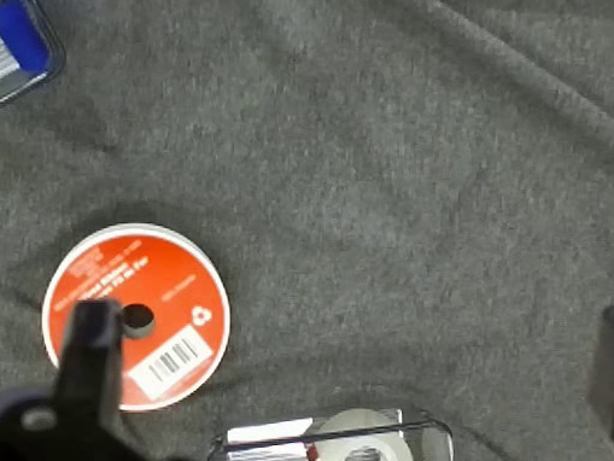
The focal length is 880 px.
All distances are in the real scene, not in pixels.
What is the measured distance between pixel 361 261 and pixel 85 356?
1.261ft

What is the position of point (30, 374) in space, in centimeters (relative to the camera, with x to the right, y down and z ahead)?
(-15.6, 8.1, 48.3)

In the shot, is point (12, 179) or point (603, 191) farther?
point (603, 191)

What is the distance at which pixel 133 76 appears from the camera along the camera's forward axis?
1.555ft

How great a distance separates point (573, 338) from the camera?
0.539 m

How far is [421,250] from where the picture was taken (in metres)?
0.516

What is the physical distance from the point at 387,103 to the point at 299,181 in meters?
0.065

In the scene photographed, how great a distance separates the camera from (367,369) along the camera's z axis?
0.523 meters

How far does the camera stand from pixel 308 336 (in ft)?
1.687

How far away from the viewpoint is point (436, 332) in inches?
20.71

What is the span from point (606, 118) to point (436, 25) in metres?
0.108

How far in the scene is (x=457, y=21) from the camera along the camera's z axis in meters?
0.488

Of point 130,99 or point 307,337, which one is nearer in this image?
point 130,99

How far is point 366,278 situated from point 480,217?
7.3cm

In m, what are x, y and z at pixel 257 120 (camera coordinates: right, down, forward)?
(-0.028, -0.061, 0.489)

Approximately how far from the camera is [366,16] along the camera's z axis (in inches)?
19.18

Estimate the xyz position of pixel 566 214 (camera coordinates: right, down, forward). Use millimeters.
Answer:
(145, -9, 523)

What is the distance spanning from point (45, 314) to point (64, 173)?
0.258 ft

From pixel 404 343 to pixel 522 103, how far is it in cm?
15.0

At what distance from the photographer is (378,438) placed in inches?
20.23

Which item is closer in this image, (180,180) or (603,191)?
(180,180)
